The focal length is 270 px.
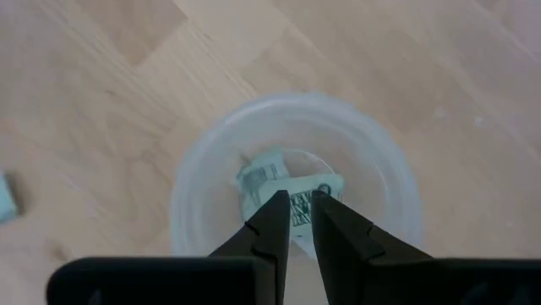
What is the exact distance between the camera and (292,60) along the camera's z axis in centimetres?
17.7

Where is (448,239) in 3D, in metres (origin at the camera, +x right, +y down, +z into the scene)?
(0.108, 0.052, 0.166)

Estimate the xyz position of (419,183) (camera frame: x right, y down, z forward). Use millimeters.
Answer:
(92, 18, 169)

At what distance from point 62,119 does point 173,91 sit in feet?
0.255

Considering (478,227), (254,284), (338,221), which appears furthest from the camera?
(478,227)

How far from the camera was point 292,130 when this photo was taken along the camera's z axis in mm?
173

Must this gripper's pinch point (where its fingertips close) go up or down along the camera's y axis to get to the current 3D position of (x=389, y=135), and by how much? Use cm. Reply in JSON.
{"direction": "up", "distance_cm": 3.0}

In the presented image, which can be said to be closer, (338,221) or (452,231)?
(338,221)

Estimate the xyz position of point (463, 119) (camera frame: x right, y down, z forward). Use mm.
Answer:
(121, -21, 170)

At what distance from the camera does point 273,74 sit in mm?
177

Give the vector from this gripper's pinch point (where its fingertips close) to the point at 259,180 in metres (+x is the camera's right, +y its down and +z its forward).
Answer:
(-0.018, -0.002, 0.053)

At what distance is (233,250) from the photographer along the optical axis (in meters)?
0.060

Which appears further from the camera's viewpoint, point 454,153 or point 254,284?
point 454,153

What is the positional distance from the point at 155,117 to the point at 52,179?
79 mm

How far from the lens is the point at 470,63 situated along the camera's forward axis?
173 mm

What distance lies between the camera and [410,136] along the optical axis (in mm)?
171

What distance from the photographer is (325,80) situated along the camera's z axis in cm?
17.5

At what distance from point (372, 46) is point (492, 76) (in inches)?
3.07

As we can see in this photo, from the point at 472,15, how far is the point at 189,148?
0.662ft

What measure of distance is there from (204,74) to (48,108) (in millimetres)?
107

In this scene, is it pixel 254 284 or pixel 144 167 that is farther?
pixel 144 167

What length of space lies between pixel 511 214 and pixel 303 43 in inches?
6.59

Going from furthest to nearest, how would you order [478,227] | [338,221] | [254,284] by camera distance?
[478,227]
[338,221]
[254,284]

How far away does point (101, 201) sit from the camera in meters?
0.175

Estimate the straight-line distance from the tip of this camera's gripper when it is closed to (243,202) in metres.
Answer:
0.065

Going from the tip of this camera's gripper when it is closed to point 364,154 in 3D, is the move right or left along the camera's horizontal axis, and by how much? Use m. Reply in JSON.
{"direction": "right", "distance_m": 0.048}

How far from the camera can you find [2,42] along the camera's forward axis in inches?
7.29
